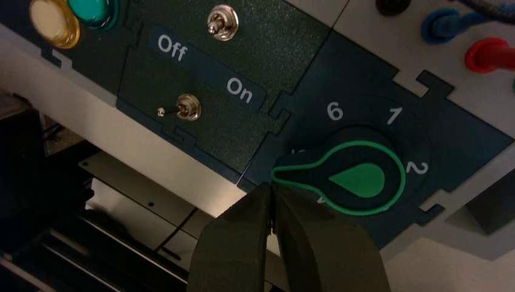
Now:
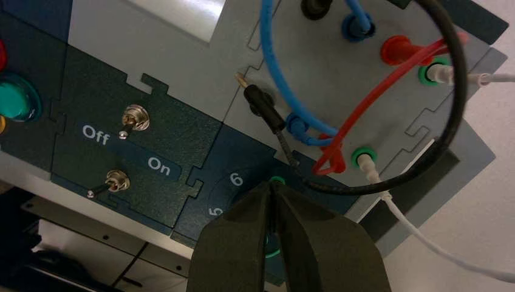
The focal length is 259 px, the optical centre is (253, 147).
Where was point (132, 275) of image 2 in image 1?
[172, 246]
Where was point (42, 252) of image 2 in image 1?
[92, 211]
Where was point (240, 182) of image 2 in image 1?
[338, 116]
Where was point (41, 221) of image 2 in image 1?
[94, 180]
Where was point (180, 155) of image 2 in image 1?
[268, 75]
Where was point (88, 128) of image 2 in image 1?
[164, 39]
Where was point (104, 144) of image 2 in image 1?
[179, 60]
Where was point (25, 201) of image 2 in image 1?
[82, 160]
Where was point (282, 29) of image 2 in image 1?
out of view
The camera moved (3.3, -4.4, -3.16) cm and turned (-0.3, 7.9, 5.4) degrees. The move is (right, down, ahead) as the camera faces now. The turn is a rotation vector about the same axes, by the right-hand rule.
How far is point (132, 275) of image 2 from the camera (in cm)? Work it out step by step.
Same point in image 1: (172, 246)
Lens distortion: small
Without the rotation = (172, 246) rotated by (0.3, -7.9, -5.4) degrees = (141, 259)
Disparity in y = 259 - 275 = -16 px
Pixels from centre = 259 - 147 = 112 px
Depth = (focal length * move down - pixels from centre * move ahead) / disparity = (259 * (-4.4) - 112 * (-3.16)) / (-16) = (-1139.6 - (-353.92)) / (-16) = -785.68 / (-16) = 49.1 cm
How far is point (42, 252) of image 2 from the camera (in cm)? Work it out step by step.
Same point in image 1: (92, 211)
Lens distortion: small
Without the rotation = (92, 211) rotated by (0.3, -7.9, -5.4) degrees = (46, 234)
Disparity in y = 234 - 252 = -18 px
Pixels from centre = 234 - 147 = 87 px
Depth = (focal length * move down - pixels from centre * move ahead) / disparity = (259 * (-4.4) - 87 * (-3.16)) / (-18) = (-1139.6 - (-274.92)) / (-18) = -864.68 / (-18) = 48.0 cm
